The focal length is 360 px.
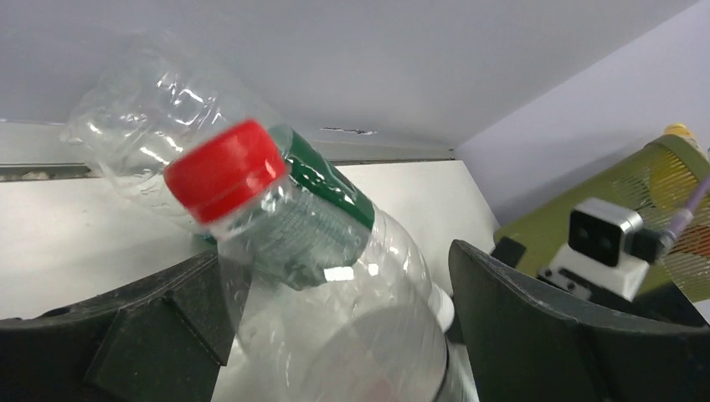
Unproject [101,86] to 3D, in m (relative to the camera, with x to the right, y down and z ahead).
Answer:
(-0.110, -0.050, 0.153)

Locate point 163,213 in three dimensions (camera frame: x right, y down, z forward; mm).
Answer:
(-86, 3, 159)

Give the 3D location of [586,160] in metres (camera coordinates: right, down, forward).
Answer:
(0.438, -0.087, 0.697)

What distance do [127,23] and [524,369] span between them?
17.6 cm

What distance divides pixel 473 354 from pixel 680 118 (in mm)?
762

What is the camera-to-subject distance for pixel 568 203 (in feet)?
1.944

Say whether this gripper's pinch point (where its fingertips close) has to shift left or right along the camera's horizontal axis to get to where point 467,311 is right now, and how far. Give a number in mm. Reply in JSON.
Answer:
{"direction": "right", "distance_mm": 40}

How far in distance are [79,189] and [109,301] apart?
0.082 m

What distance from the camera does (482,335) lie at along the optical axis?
104 mm

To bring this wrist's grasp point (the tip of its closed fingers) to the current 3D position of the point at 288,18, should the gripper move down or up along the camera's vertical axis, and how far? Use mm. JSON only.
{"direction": "up", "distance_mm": 113}

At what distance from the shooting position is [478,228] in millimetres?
601

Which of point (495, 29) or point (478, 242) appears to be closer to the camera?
point (495, 29)

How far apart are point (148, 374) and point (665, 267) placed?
2.131 feet

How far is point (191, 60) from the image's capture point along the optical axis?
0.568ft

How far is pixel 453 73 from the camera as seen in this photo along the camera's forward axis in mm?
380

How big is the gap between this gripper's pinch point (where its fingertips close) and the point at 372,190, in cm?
20.1

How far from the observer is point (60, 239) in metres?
0.125

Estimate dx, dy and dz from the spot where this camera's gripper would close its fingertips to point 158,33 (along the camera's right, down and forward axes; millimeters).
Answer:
(-80, -89, 2)

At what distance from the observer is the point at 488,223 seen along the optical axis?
685mm

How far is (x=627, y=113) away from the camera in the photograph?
0.662 meters

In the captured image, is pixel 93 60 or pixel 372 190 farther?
pixel 372 190

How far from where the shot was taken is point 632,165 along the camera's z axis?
1.806 ft

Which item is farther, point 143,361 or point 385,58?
point 385,58

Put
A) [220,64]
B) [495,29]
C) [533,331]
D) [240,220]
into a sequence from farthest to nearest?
[495,29] > [220,64] > [240,220] > [533,331]

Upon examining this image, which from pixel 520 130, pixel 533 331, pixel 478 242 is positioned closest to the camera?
pixel 533 331

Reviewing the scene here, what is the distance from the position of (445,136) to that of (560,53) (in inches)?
8.20

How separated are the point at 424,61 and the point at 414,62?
0.012 meters
